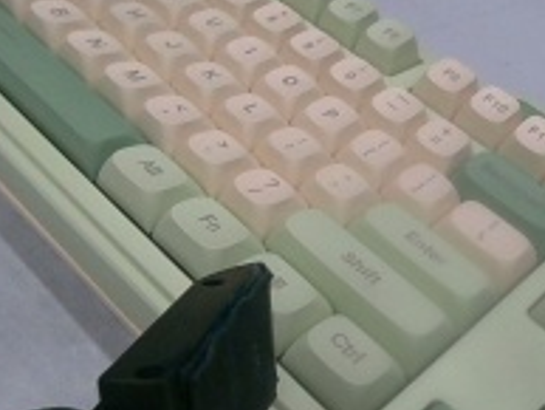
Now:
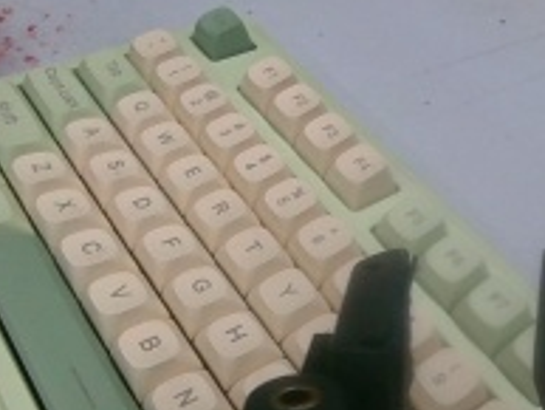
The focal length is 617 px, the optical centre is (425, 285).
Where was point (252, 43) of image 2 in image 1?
out of view
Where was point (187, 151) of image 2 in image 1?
out of view
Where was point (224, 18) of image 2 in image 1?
out of view
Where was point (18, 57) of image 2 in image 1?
out of view
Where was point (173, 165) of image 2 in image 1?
out of view
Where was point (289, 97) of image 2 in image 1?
out of view
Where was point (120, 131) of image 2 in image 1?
out of view
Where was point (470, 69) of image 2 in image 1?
out of view
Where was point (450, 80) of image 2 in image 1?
out of view
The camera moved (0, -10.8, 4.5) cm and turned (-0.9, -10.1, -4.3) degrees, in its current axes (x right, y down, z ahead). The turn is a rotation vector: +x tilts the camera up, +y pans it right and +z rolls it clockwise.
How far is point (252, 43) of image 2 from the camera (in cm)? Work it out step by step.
Same point in image 1: out of view, so can't triangulate
Depth by eye ≈ 24.6 cm
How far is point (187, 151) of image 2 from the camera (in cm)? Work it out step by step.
Same point in image 1: out of view, so can't triangulate
Depth by eye ≈ 20.3 cm
